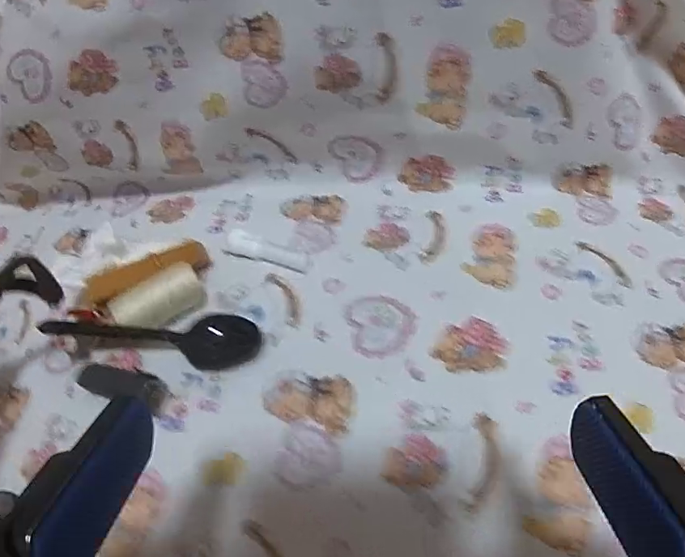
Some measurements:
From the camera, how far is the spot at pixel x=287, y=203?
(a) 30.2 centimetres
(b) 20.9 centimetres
(a)
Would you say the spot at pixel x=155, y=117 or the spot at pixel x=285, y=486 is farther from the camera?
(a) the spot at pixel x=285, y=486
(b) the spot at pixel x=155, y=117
(b)
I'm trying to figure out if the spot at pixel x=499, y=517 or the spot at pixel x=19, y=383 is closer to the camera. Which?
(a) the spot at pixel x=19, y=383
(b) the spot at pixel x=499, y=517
(b)
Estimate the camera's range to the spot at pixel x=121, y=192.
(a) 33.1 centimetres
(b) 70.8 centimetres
(a)
